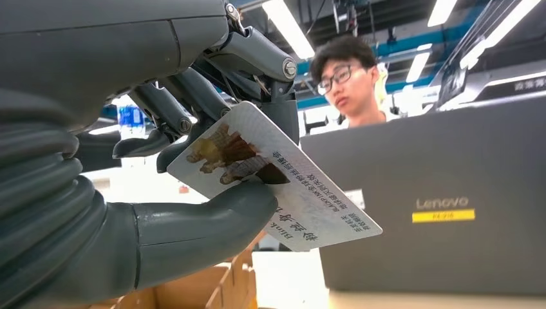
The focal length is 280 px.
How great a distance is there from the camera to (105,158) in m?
0.765

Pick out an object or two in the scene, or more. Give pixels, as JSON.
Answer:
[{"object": "ID card", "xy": [284, 187]}, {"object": "laptop", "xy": [438, 206]}, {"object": "person", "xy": [348, 77]}]

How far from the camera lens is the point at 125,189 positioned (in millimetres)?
642
